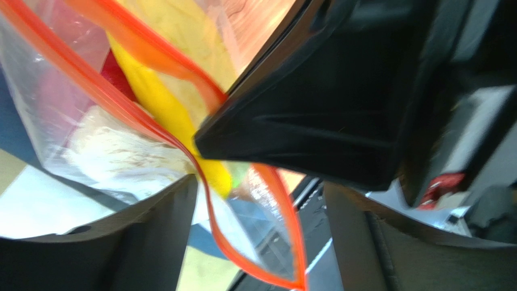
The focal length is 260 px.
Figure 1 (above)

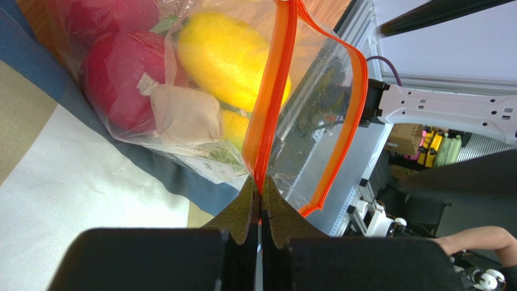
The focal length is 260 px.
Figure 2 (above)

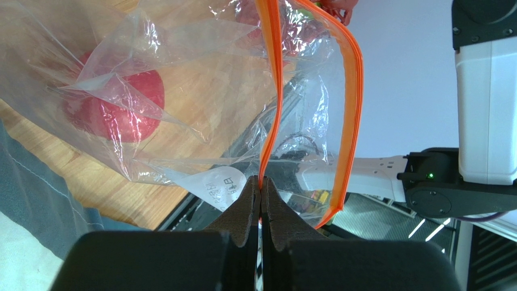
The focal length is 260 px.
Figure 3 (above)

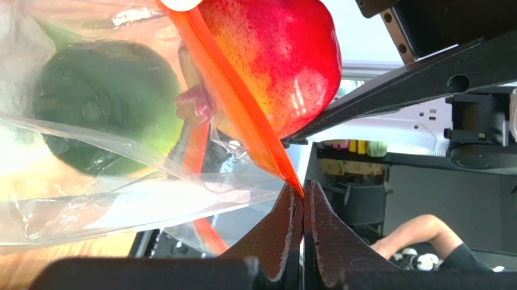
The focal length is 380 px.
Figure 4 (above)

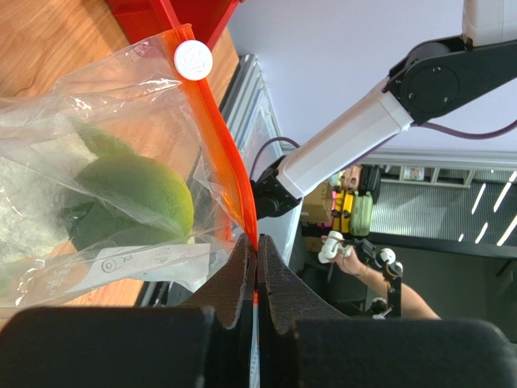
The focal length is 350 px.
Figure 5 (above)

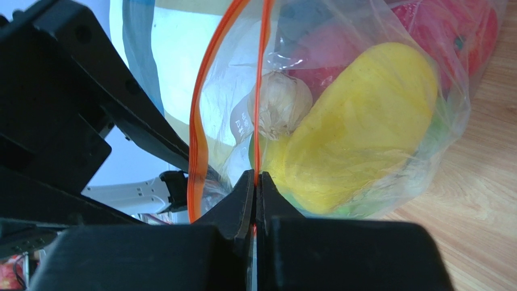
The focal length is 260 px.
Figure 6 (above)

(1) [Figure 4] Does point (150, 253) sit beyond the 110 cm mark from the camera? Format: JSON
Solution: {"answer": false}
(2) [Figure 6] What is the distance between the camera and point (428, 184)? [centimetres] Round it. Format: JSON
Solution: {"answer_cm": 26}
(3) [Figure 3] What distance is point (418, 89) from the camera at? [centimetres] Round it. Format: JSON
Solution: {"answer_cm": 62}
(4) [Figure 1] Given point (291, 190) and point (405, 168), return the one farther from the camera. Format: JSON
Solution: {"answer": "point (291, 190)"}
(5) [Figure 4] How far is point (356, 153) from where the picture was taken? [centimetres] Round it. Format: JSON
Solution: {"answer_cm": 431}
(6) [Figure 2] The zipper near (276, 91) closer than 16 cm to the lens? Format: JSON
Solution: {"answer": true}
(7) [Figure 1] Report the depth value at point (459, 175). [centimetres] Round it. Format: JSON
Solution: {"answer_cm": 7}
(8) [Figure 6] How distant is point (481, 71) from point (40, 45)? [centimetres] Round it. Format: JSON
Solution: {"answer_cm": 30}
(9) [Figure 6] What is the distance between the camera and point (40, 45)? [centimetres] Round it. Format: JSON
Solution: {"answer_cm": 11}
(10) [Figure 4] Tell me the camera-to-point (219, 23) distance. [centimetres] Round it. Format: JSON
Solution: {"answer_cm": 15}
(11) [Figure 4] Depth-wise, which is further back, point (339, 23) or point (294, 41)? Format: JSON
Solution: {"answer": "point (339, 23)"}
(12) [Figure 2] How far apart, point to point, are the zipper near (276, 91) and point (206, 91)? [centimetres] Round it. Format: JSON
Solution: {"answer_cm": 7}
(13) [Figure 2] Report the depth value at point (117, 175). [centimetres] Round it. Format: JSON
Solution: {"answer_cm": 18}
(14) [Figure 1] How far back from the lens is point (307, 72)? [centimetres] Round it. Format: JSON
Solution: {"answer_cm": 8}
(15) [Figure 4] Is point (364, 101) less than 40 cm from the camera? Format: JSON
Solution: {"answer": true}
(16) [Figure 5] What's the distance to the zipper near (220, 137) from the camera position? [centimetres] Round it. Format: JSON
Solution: {"answer_cm": 14}
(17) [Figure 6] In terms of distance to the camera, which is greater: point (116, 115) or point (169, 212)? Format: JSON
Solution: {"answer": "point (169, 212)"}
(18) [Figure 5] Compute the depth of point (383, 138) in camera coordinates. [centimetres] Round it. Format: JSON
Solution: {"answer_cm": 43}
